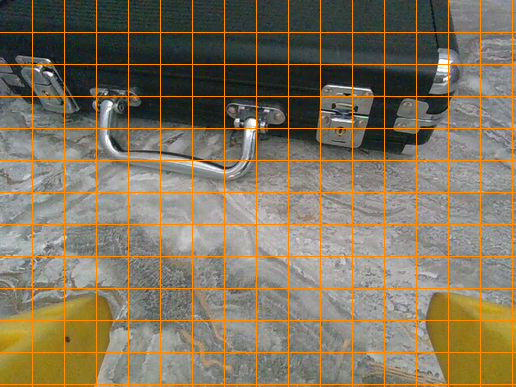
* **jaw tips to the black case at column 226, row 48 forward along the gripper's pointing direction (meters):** 0.116
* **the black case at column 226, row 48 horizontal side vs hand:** left
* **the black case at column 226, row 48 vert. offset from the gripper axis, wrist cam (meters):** up: 0.069
